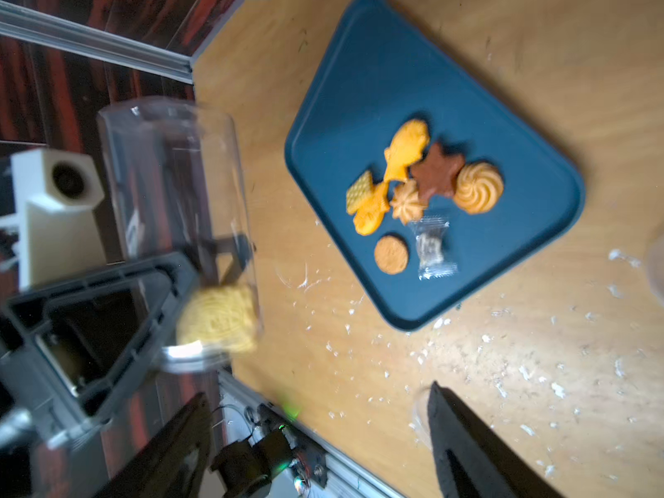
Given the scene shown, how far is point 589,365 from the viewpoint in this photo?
0.757ft

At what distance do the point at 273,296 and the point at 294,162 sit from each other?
0.776ft

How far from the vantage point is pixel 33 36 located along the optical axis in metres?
0.485

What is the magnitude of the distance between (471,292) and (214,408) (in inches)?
29.93

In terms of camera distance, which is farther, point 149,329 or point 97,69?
point 97,69

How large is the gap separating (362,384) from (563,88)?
0.365m

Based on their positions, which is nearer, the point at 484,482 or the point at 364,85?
the point at 484,482

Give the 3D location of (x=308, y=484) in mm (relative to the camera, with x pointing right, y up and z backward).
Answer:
(-44, -392, -499)

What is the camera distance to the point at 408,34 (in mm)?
281

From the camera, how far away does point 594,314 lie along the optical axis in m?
0.224

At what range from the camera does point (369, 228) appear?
0.327 m

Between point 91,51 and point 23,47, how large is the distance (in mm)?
103

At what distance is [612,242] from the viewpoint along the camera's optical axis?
0.693ft

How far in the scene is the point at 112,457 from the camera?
1.911 feet

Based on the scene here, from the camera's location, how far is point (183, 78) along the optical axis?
2.176 feet

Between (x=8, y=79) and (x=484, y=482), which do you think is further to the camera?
(x=8, y=79)

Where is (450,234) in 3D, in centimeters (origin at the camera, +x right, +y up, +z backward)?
(11.6, 1.4, -28.4)
